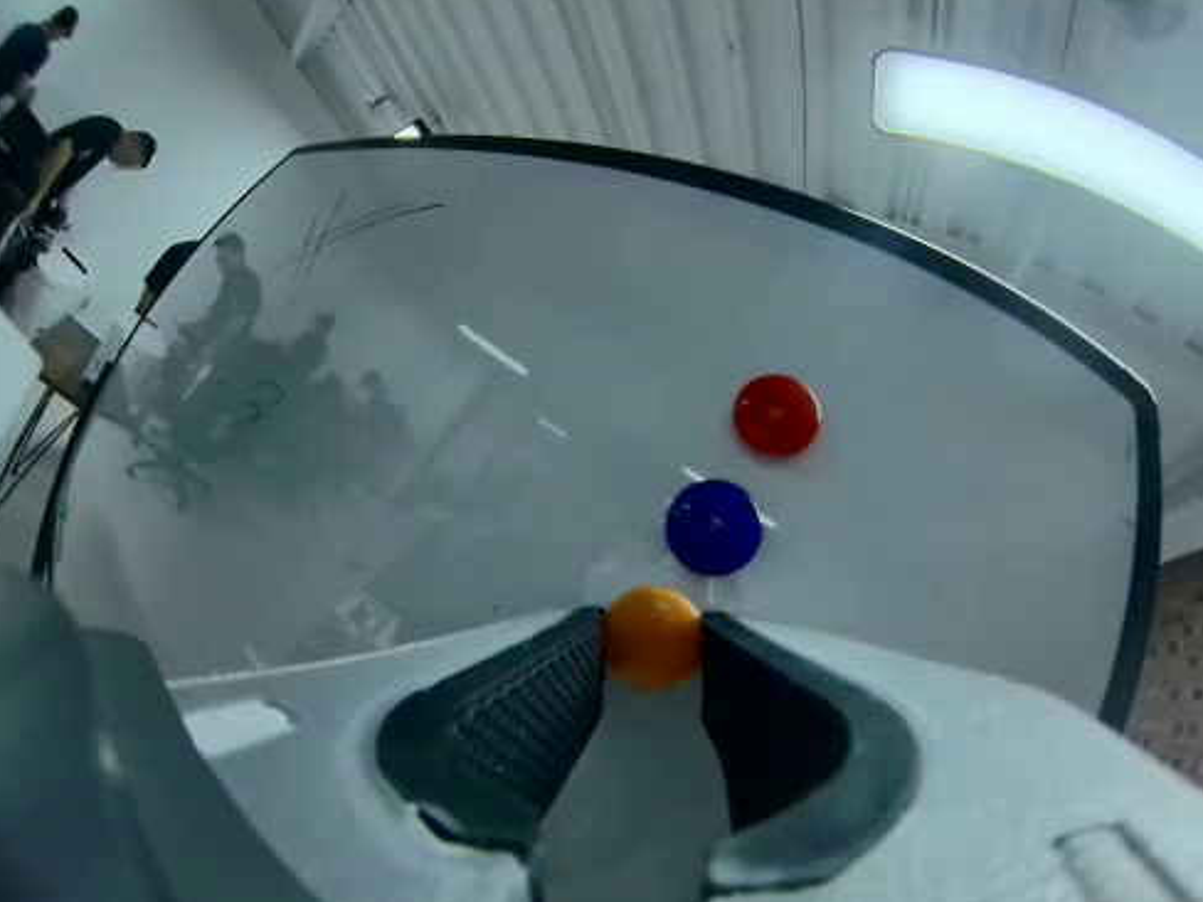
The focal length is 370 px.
The orange magnet seen at (652, 634) appears at a camera distance of 98 mm.
The blue magnet seen at (711, 526) measures 28 mm across.
